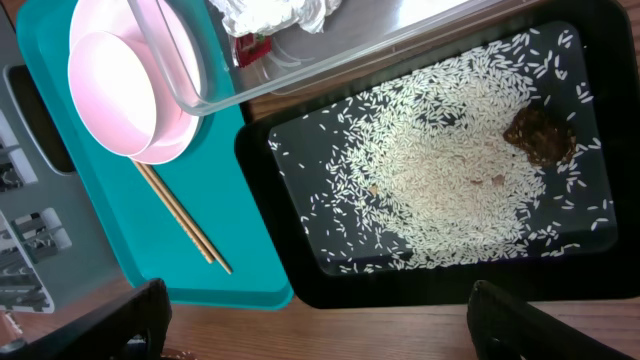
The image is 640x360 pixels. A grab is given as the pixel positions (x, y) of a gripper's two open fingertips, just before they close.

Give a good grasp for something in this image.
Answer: [[338, 270], [355, 310]]

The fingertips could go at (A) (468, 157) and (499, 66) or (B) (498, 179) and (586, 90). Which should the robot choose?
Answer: B

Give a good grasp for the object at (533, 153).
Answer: [[512, 168], [573, 108]]

